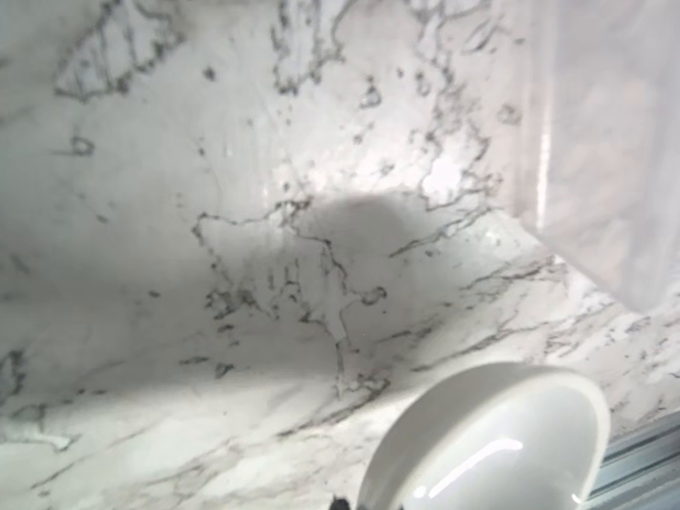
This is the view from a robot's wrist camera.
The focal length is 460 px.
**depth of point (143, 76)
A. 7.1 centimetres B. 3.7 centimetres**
A. 7.1 centimetres

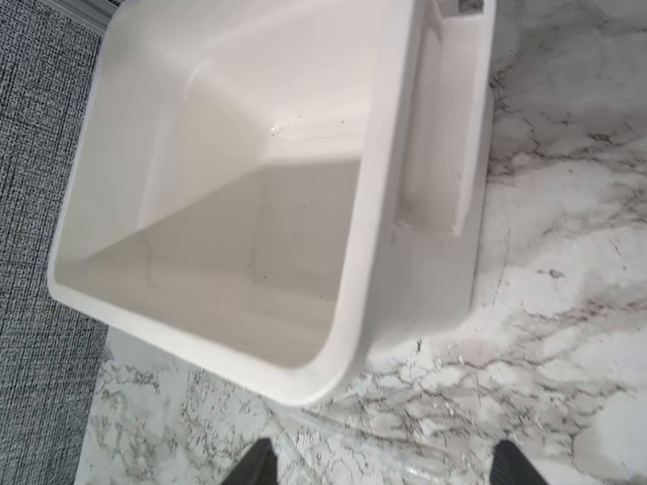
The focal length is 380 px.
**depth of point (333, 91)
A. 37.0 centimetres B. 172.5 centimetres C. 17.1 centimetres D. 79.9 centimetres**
A. 37.0 centimetres

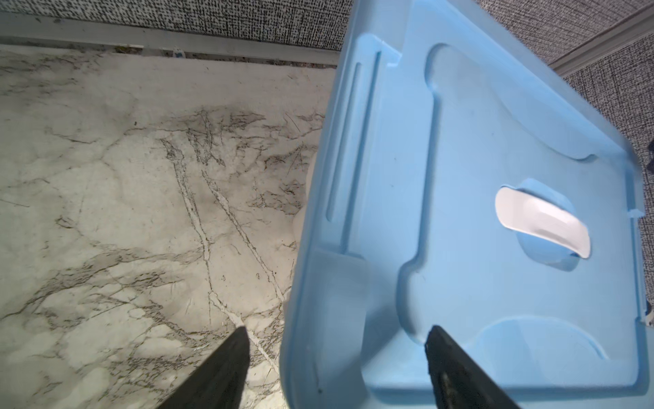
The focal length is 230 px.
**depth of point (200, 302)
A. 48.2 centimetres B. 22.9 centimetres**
B. 22.9 centimetres

